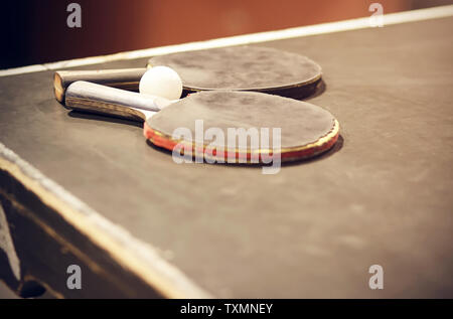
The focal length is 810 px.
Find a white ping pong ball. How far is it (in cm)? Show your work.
Position in the image: (161, 83)
Edge pixels: (140, 80), (181, 87)
Span in the image = √((181 − 140)² + (87 − 80)²) = 42 px
Actual span ≈ 4.1 cm
Distance = focal length × actual span ÷ span in the image = 810 × 4.1 ÷ 42 = 79.1 cm
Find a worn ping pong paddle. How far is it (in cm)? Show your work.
Position in the image: (216, 116)
Edge pixels: (65, 102), (337, 136)
Span in the image = √((337 − 65)² + (136 − 102)²) = 274 px
Actual span ≈ 24.2 cm
Distance = focal length × actual span ÷ span in the image = 810 × 24.2 ÷ 274 = 71.5 cm
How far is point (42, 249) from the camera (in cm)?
66.5
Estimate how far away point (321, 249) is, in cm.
56.4
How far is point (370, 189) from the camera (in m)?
0.639
